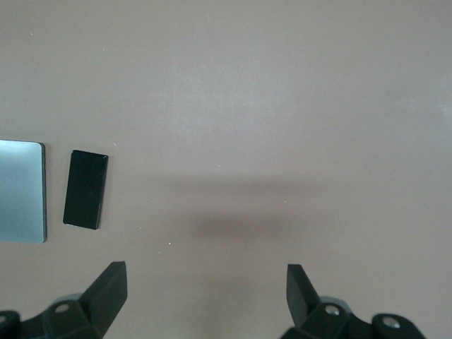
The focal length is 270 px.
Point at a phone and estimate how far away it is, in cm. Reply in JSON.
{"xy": [87, 178], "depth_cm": 55.1}
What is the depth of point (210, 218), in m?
0.572
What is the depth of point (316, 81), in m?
0.536
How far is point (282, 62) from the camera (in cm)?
53.2
